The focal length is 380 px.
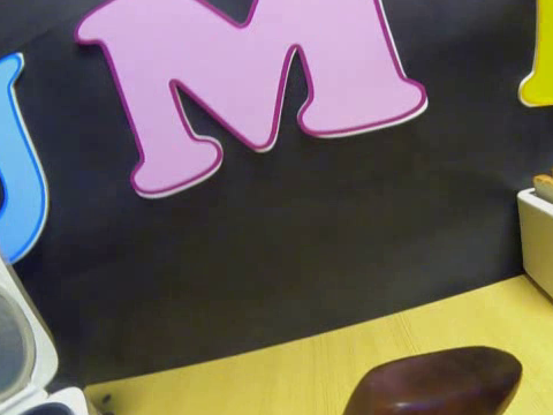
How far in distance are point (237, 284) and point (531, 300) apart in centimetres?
45.4

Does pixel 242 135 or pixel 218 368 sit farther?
pixel 218 368

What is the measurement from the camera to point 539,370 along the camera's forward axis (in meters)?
0.312

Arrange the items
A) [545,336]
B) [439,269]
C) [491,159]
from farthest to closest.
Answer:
[439,269]
[491,159]
[545,336]

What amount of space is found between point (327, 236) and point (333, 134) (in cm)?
15.9

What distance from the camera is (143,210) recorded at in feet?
1.485

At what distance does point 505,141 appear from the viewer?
0.444 m

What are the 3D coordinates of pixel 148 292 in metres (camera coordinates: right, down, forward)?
(-0.196, 0.131, 0.517)

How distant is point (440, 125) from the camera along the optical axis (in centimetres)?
43.1

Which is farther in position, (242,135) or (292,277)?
(292,277)

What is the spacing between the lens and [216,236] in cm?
48.0

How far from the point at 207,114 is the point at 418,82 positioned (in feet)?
0.811

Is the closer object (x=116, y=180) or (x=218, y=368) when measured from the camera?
(x=116, y=180)

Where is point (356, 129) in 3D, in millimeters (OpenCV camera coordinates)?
(90, -107, 423)

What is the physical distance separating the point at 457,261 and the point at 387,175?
0.674 ft

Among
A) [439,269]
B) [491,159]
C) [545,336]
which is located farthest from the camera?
[439,269]

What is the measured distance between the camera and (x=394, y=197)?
0.472 meters

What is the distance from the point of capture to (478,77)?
40.4cm

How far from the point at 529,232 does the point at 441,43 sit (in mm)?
357

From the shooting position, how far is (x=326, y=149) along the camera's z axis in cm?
43.6

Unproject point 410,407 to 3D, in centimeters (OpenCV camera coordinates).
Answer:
(2.2, 3.8, 5.0)

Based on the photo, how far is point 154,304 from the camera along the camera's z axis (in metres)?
0.529

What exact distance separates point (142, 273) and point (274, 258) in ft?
0.635
